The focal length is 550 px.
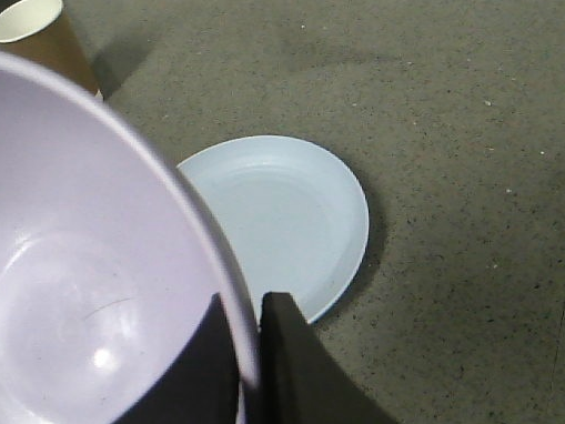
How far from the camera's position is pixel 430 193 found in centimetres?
48.0

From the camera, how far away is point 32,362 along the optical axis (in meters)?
0.155

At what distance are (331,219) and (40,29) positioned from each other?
14.33 inches

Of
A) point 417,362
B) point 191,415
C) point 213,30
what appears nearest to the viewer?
point 191,415

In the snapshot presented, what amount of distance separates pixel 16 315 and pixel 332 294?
0.282m

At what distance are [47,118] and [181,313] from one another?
5.8 cm

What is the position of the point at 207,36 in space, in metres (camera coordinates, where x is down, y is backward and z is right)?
(-0.233, -0.715, -0.099)

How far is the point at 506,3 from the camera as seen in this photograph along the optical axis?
0.616m

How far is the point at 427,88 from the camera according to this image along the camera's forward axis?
562 millimetres

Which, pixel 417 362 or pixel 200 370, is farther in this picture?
pixel 417 362

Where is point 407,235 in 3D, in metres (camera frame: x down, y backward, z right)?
(0.019, -0.459, 0.103)

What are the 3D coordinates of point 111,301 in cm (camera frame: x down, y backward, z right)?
(2.5, -15.2, -4.8)

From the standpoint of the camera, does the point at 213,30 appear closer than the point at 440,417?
No

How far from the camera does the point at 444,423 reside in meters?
0.367

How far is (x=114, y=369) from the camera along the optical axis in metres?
0.152

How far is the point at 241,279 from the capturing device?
102 millimetres

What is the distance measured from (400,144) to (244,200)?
15.6 centimetres

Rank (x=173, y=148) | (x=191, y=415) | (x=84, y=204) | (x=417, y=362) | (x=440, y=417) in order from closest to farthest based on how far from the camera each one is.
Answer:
(x=191, y=415), (x=84, y=204), (x=440, y=417), (x=417, y=362), (x=173, y=148)

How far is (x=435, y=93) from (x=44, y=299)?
478 mm

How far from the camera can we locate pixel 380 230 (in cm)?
46.8

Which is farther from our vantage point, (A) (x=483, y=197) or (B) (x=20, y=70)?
(A) (x=483, y=197)

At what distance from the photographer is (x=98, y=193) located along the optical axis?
0.463 feet

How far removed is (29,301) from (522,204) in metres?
0.401
